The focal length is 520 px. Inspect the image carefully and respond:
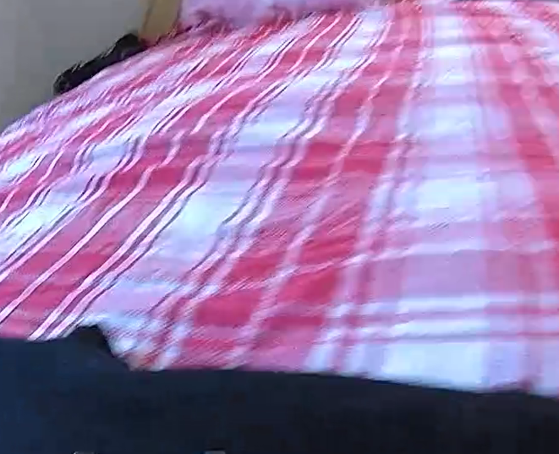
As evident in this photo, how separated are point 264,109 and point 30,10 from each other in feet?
6.320

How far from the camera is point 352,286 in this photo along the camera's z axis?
0.225m

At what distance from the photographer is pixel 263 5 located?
49.97 inches

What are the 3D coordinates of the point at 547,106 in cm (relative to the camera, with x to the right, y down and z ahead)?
(25.5, -12.1, 43.4)

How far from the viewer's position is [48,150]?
603 millimetres

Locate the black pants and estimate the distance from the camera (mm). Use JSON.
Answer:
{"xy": [307, 451], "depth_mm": 141}

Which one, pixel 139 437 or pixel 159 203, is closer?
pixel 139 437

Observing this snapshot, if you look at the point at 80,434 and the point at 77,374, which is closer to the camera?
the point at 80,434

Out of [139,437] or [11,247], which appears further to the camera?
[11,247]

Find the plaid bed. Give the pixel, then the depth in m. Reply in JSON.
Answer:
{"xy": [390, 155], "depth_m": 0.377}

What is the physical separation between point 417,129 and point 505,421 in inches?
12.48

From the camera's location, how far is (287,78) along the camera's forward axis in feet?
2.111

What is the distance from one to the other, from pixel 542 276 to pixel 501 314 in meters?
0.029

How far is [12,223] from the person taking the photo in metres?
0.419

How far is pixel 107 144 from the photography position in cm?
54.1

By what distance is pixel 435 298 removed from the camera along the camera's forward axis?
198mm

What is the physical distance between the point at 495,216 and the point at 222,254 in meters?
0.154

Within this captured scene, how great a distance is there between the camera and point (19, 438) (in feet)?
0.542

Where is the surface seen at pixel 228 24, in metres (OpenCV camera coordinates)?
(-0.106, -0.541, 1.317)
